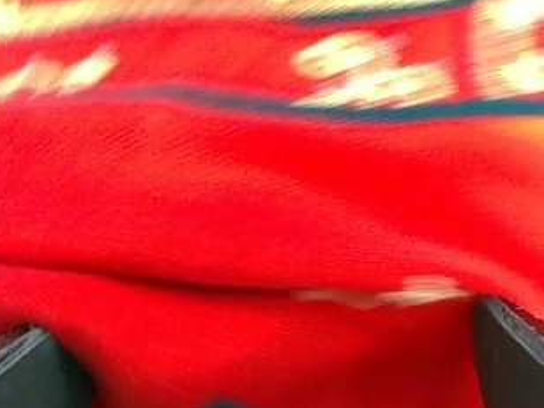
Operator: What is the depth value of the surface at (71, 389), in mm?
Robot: 130mm
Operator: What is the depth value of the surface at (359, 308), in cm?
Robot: 13.7cm
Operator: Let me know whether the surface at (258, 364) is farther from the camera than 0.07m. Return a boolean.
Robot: true
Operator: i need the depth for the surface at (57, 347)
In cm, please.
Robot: 12.4cm
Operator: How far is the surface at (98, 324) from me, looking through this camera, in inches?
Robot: 4.9in
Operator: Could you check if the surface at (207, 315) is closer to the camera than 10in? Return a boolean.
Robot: true
